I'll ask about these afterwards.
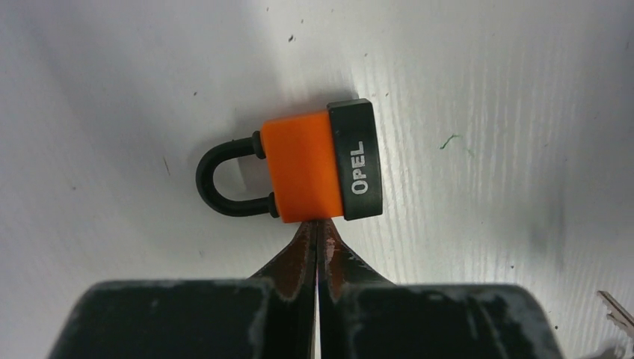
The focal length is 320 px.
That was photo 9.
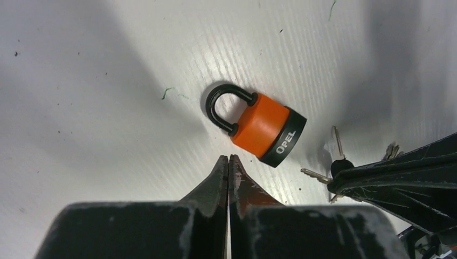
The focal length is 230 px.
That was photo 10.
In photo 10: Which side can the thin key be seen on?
right
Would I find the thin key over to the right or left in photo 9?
right
